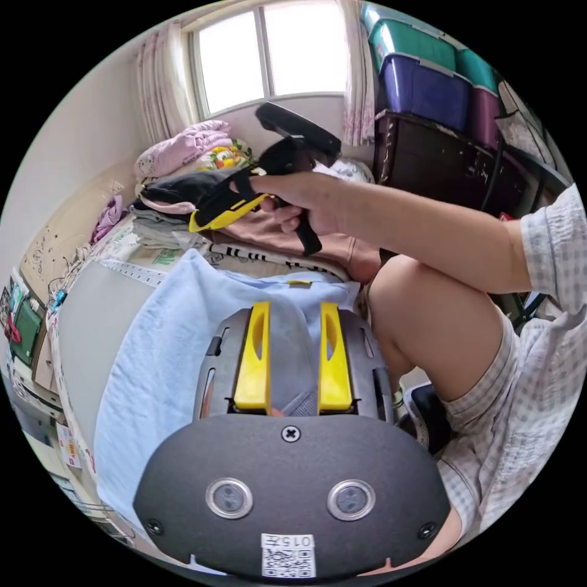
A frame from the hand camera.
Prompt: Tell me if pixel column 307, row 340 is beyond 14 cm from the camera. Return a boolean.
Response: true

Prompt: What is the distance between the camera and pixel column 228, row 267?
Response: approx. 37.6 cm

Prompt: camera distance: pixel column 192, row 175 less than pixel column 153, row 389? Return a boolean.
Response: false

